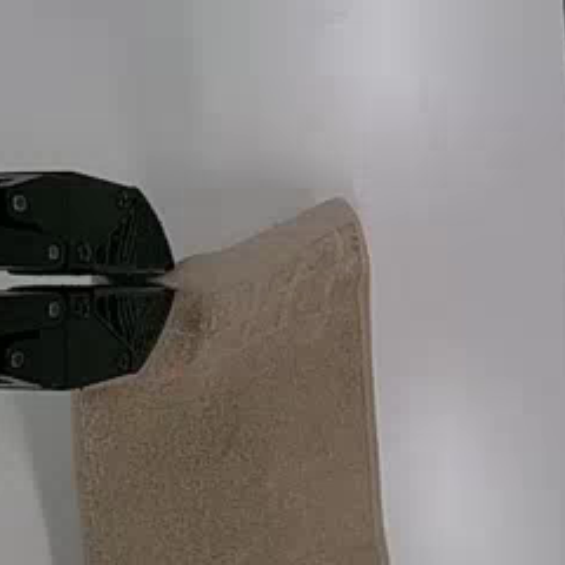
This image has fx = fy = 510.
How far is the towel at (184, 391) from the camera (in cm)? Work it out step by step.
Actual size ≈ 16.6 cm
Opposite edges: (73, 399), (370, 380)
Size in pixels = √((370 - 73)² + (399 - 380)²) = 298 px
Distance from the camera = focal length × actual size / size in pixels = 510 × 16.6 / 298 = 28.4 cm
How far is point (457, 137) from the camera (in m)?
0.356
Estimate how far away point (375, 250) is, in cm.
32.7
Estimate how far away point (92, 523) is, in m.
0.248
